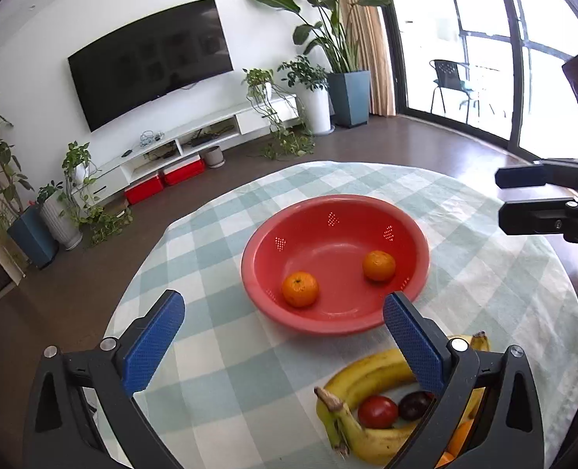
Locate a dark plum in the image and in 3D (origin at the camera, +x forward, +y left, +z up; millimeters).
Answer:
[414, 405], at (145, -106, -146)

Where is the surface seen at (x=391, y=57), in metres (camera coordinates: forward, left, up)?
(1.965, -1.157, 1.940)

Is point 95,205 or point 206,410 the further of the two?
point 95,205

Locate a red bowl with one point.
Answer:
(275, 298)

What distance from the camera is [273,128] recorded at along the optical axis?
6.068ft

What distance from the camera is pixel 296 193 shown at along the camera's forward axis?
0.488 m

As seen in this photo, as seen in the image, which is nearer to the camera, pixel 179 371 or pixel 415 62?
pixel 179 371

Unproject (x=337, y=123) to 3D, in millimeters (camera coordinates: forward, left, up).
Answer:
(2213, -494, 1113)

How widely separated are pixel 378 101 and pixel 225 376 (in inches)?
107.03

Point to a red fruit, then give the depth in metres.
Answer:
(377, 412), 0.153 metres

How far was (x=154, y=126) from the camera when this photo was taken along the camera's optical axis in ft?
5.571

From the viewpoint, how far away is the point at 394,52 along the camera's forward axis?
1897 mm

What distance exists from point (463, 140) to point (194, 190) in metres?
2.356

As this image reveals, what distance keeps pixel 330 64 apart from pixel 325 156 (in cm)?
99.5

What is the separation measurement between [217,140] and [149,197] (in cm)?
76.6

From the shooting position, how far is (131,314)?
30.9 centimetres

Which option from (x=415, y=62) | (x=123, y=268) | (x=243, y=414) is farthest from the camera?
(x=415, y=62)

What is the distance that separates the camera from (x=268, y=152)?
1931 millimetres

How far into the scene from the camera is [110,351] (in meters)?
0.056

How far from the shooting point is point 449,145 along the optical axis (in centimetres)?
159.6
